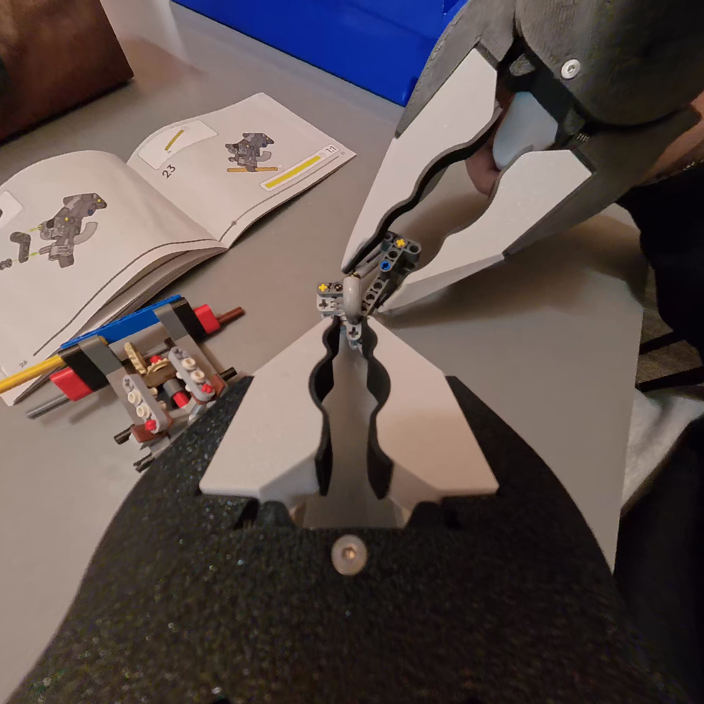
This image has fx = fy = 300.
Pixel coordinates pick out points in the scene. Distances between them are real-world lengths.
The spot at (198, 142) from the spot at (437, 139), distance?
0.180 m
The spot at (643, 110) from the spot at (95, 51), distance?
0.331 m
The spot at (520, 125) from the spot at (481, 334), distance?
0.108 m
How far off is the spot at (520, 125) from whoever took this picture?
0.136 m
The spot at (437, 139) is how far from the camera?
0.126 m
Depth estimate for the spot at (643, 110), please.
0.103 m
